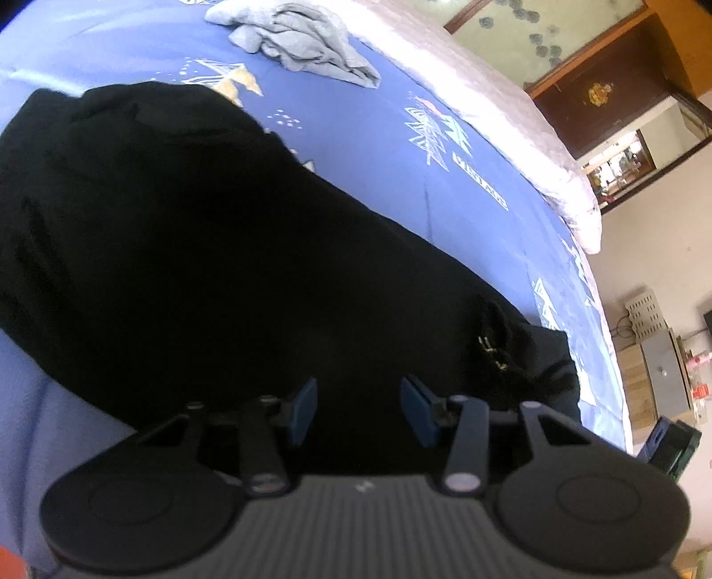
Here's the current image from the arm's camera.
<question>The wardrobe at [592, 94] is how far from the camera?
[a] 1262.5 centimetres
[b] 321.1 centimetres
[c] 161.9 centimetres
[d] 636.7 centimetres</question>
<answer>c</answer>
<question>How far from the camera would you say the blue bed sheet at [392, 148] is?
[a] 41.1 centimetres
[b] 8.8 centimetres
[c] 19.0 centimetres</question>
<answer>a</answer>
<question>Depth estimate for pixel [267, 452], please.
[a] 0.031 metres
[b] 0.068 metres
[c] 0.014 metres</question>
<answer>b</answer>
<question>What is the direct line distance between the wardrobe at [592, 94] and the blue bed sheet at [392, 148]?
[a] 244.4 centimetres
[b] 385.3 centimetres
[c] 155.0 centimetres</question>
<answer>a</answer>
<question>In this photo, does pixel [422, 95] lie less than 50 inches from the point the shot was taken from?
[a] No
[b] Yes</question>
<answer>b</answer>
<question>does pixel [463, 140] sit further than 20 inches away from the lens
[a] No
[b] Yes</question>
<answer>b</answer>
